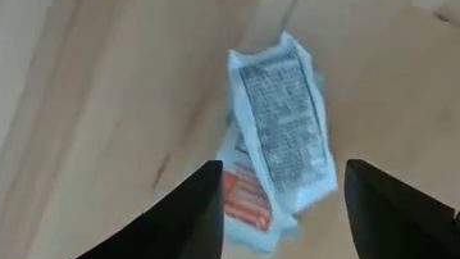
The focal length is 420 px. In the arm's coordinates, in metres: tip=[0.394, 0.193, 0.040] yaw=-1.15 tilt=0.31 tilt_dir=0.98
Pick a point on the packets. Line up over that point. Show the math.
Packets: pixel (276, 145)
Going straight down, the gripper lands at: (300, 159)
Error right in the picture ≈ -0.008 m
Error up in the picture ≈ 0.005 m
Picture right, in the arm's axes = (cos(yaw), sin(yaw)) = (cos(-1.15), sin(-1.15)) = (0.408, -0.913)
Picture up, in the arm's axes = (-sin(yaw), cos(yaw)) = (0.913, 0.408)
Move = error right * picture right + error up * picture up = -0.008 * (0.408, -0.913) + 0.005 * (0.913, 0.408) = (0.001, 0.009) m
Target = tip + move = (0.394, 0.193) + (0.001, 0.009) = (0.395, 0.202) m
Distance to move = sqrt(0.001^2 + 0.009^2) = 0.009 m
Lined up already (within 0.02 m)? 0.009 < 0.02, so yes
